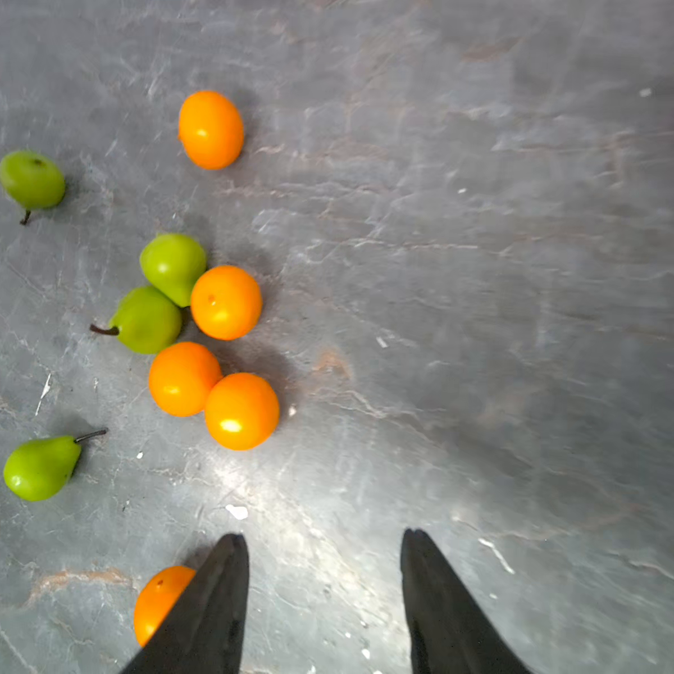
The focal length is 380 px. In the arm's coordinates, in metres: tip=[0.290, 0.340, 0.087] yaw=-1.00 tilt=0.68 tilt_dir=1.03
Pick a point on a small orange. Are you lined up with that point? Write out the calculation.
Small orange: pixel (163, 591)
Spot straight below the gripper: (376, 481)
Offset right in the picture ~ -0.091 m
Offset up in the picture ~ -0.045 m
Picture right, in the arm's axes = (cos(yaw), sin(yaw)) = (cos(-1.00), sin(-1.00)) = (0.540, -0.841)
Picture up, in the arm's axes = (-sin(yaw), cos(yaw)) = (0.841, 0.540)
Move = offset right * picture right + offset up * picture up = -0.091 * (0.540, -0.841) + (-0.045) * (0.841, 0.540) = (-0.087, 0.052) m
Target = tip + move = (0.290, 0.340) + (-0.087, 0.052) = (0.203, 0.392) m
Distance to move = sqrt((-0.087)**2 + 0.052**2) = 0.101 m
Lined up (within 0.02 m)? 0.101 >= 0.02, so no
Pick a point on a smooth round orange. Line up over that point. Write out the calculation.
Smooth round orange: pixel (212, 124)
Spot straight below the gripper: (376, 481)
Offset right in the picture ~ -0.070 m
Offset up in the picture ~ 0.154 m
Picture right, in the arm's axes = (cos(yaw), sin(yaw)) = (cos(-1.00), sin(-1.00)) = (0.540, -0.841)
Picture up, in the arm's axes = (-sin(yaw), cos(yaw)) = (0.841, 0.540)
Move = offset right * picture right + offset up * picture up = -0.070 * (0.540, -0.841) + 0.154 * (0.841, 0.540) = (0.092, 0.142) m
Target = tip + move = (0.290, 0.340) + (0.092, 0.142) = (0.382, 0.482) m
Distance to move = sqrt(0.092**2 + 0.142**2) = 0.169 m
Lined up before moving (within 0.02 m)? 0.169 >= 0.02, so no
